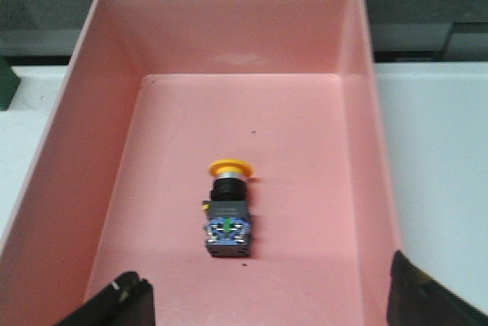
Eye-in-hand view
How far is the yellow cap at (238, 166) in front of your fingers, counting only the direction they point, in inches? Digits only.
9.2
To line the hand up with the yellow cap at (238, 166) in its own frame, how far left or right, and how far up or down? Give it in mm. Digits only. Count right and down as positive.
-23, 34
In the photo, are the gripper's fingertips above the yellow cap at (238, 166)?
no
